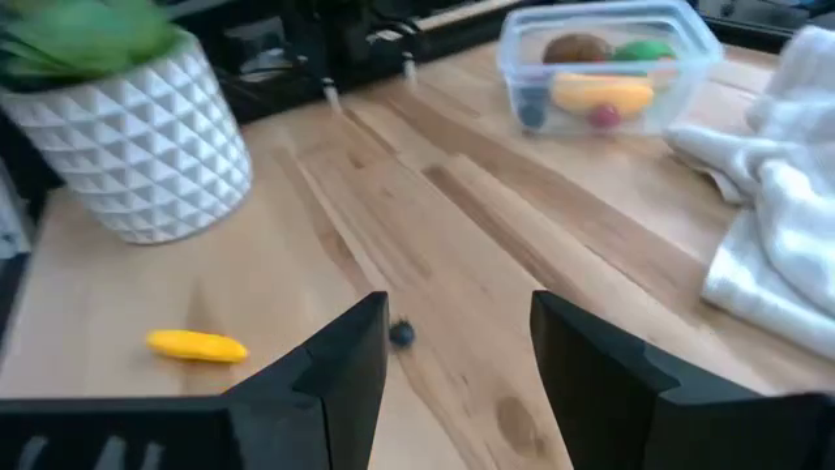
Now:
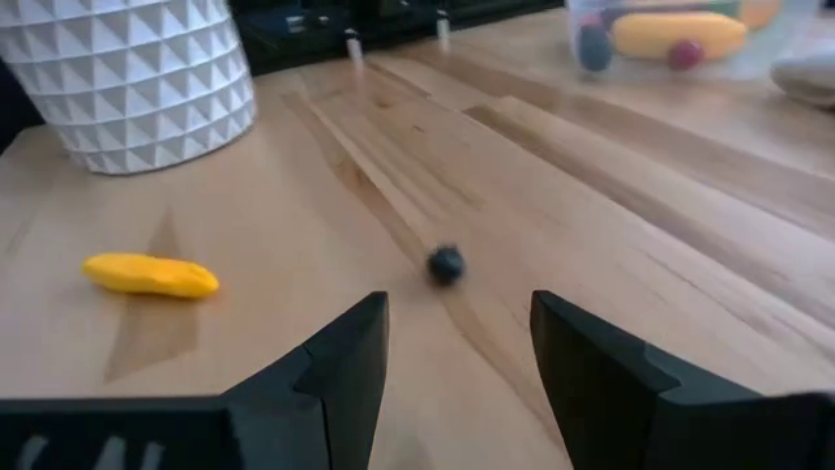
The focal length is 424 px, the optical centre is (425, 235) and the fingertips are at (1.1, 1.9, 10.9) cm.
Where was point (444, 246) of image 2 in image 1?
[400, 322]
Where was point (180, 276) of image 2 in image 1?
[218, 347]
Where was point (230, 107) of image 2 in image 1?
[232, 182]
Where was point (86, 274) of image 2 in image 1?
[150, 347]
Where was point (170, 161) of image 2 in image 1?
[188, 231]
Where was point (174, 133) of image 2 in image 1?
[190, 211]
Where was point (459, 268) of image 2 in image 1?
[411, 337]
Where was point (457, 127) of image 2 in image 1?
[418, 191]
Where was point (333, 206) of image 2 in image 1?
[322, 278]
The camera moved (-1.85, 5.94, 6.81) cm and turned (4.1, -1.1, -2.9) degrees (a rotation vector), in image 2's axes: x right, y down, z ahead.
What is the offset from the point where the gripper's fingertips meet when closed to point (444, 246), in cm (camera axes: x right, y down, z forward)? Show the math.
In image 1: (400, 322)
Lens distortion: small
Without the rotation = (400, 322) rotated by (-4.1, 1.1, 2.9) degrees = (403, 353)
Disparity in y = 353 − 246 = 107 px
Pixels from centre = 353 − 235 = 118 px
Depth = (focal length × move down − pixels from centre × move ahead) ÷ disparity = (424 × 5.94 − 118 × 6.81) ÷ 107 = (2518.56 − 803.58) ÷ 107 = 1714.98 ÷ 107 = 16.0 cm
Right of the camera = (x − centre x) × depth ÷ focal length = (444 − 425) × 16.0 ÷ 424 = 0.7 cm
Down from the camera = (y − centre y) × depth ÷ focal length = (246 − 235) × 16.0 ÷ 424 = 0.4 cm
Offset = (right, down, depth) − fingertips = (0.7, 0.4, 16.0) − (1.1, 1.9, 10.9) = (-0.4, -1.5, 5.1) cm
Would closing now pinch that exact spot? no
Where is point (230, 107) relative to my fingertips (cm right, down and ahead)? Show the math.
In image 1: (232, 182)
Lens distortion: small
Without the rotation = (232, 182) rotated by (-4.1, 1.1, 2.9) degrees = (245, 204)
Disparity in y = 204 − 107 = 97 px
Pixels from centre = 204 − 235 = -31 px
Depth = (focal length × move down − pixels from centre × move ahead) ÷ disparity = (424 × 5.94 − (-31) × 6.81) ÷ 97 = (2518.56 − (-211.11)) ÷ 97 = 2729.67 ÷ 97 = 28.1 cm
Right of the camera ≈ -13.1 cm
Down from the camera ≈ -8.6 cm
Offset = (right, down, depth) − fingertips = (-13.1, -8.6, 28.1) − (1.1, 1.9, 10.9) = (-14.2, -10.5, 17.2) cm
Would closing now pinch that exact spot? no
